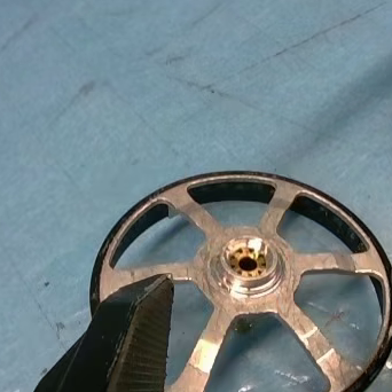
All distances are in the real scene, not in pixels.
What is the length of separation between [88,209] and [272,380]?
84 millimetres

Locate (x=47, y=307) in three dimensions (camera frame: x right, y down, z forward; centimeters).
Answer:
(-4.6, 3.5, 14.5)

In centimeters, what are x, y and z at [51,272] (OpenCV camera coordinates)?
(-4.7, 2.5, 15.1)

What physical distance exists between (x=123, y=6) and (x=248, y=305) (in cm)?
16.0

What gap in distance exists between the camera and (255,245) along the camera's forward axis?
0.13 m

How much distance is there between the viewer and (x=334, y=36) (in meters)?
0.19

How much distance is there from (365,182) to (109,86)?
108 millimetres

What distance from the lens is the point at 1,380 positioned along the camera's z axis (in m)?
0.14

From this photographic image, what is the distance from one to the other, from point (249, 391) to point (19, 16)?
203mm

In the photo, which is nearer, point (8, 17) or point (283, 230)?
point (283, 230)

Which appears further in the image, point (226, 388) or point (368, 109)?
point (368, 109)

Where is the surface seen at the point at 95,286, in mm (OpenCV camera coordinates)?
(-27, 25, 127)

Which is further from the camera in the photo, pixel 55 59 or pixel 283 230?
pixel 55 59

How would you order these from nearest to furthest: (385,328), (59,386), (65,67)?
(59,386) < (385,328) < (65,67)

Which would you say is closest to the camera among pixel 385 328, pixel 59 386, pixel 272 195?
pixel 59 386

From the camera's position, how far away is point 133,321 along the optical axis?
78 mm

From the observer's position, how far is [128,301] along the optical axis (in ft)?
0.28

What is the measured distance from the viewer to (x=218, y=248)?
129 millimetres

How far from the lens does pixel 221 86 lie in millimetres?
181

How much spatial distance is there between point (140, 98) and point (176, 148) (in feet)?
0.10

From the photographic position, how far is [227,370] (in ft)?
0.41

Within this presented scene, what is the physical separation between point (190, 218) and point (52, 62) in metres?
0.11

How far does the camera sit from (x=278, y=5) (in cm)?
20.2
